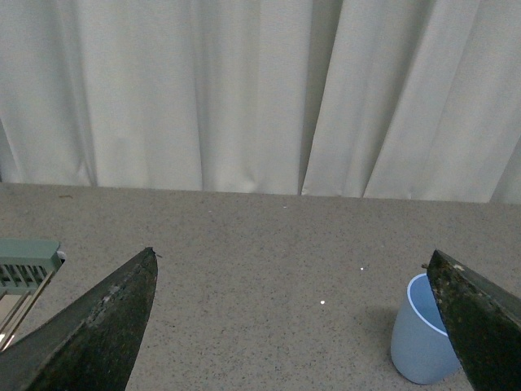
Distance from the jaw tips to the blue cup at (418, 337) along the approach axis in cm? Digits only. 12.3
Whether the blue cup at (418, 337) is to the gripper's right. True or false? True.
in gripper frame, up/down to the blue cup at (418, 337) in cm? Digits only. Count up as positive. -20.2
